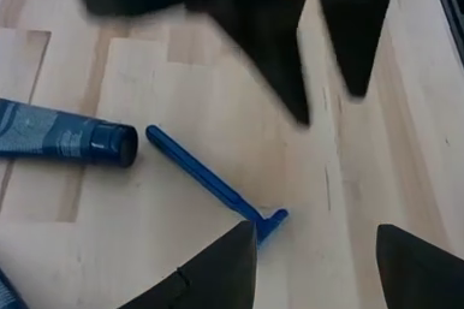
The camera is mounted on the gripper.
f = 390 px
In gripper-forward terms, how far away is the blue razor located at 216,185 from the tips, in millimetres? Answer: 139 millimetres
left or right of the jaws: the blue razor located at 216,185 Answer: Left
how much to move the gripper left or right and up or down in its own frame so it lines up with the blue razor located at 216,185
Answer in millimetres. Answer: 53 millimetres left, 41 millimetres down
